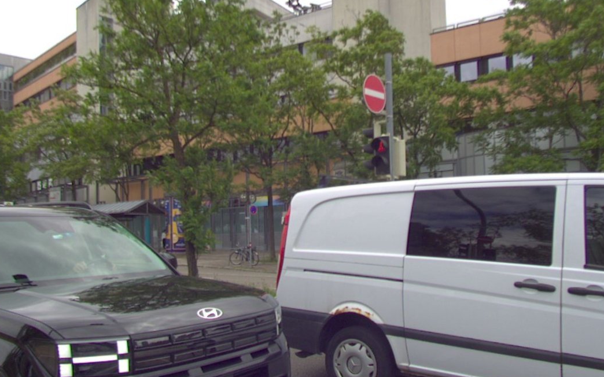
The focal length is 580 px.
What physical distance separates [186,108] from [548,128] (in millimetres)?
27304

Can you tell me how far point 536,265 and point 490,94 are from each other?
2424 centimetres

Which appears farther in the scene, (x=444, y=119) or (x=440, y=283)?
(x=444, y=119)

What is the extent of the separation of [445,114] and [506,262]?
21.6 meters

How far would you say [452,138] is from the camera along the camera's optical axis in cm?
2480

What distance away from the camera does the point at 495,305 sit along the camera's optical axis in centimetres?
423

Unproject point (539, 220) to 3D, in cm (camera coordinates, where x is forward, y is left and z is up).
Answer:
(533, -214, -29)

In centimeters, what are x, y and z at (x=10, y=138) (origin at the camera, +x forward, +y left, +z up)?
(4564, 2352, 394)

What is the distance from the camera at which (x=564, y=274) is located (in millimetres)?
4031

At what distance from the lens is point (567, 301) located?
156 inches

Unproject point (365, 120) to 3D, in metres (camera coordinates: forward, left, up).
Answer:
(26.95, -2.87, 3.01)

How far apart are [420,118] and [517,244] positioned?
22.4 m

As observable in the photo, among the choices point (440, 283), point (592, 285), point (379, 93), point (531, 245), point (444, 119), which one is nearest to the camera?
point (592, 285)

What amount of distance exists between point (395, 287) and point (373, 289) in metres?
0.20

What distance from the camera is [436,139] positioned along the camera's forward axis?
27554mm

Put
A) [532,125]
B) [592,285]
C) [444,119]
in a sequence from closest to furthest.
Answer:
[592,285] < [444,119] < [532,125]

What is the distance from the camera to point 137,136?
13520mm

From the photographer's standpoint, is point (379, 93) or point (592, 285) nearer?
point (592, 285)

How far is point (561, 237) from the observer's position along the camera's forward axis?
540cm

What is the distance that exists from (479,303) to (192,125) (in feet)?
27.6

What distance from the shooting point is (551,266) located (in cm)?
490

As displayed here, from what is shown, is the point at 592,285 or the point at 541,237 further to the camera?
the point at 541,237

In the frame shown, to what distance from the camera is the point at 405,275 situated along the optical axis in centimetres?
467
